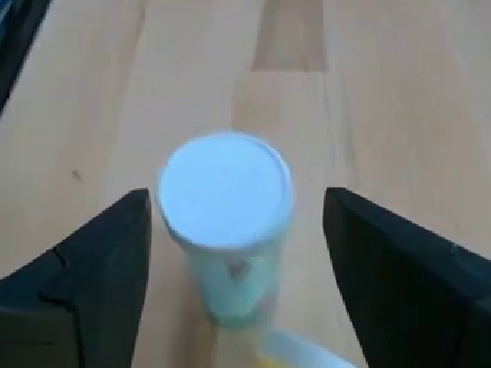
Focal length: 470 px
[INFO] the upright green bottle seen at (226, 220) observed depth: 9 centimeters.
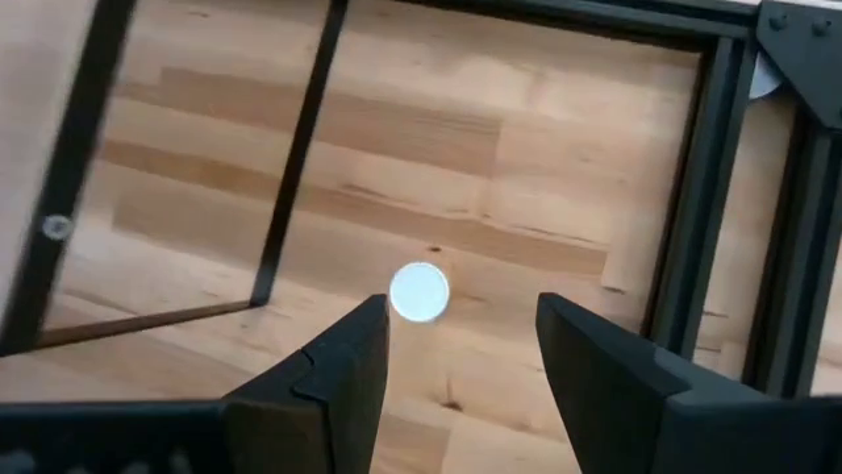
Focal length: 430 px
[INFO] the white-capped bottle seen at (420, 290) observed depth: 19 centimeters.
